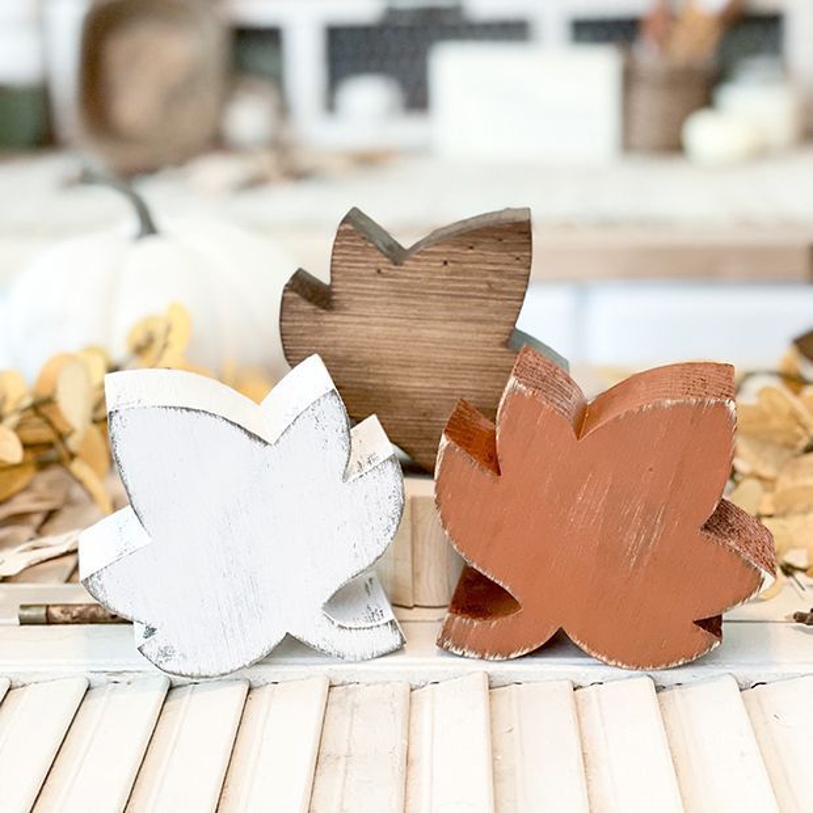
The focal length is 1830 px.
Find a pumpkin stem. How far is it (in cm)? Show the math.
Pixel: (129, 194)
Edge pixels: (85, 167), (158, 231)
Apparent size = √((158 - 85)² + (231 - 167)²) = 97 px
Real size ≈ 5.3 cm
Distance from the camera = focal length · real size / apparent size = 1830 · 5.3 / 97 = 100.0 cm
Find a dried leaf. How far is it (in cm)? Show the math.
Pixel: (75, 394)
Edge pixels: (70, 358), (79, 433)
Apparent size = √((79 - 70)² + (433 - 358)²) = 76 px
Real size ≈ 3.7 cm
Distance from the camera = focal length · real size / apparent size = 1830 · 3.7 / 76 = 89.1 cm
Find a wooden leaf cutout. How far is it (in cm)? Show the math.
Pixel: (598, 515)
Edge pixels: (449, 534), (755, 521)
Apparent size = √((755 - 449)² + (534 - 521)²) = 306 px
Real size ≈ 12.0 cm
Distance from the camera = focal length · real size / apparent size = 1830 · 12.0 / 306 = 71.8 cm
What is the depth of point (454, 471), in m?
0.710
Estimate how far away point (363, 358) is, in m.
0.813
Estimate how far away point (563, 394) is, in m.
0.721
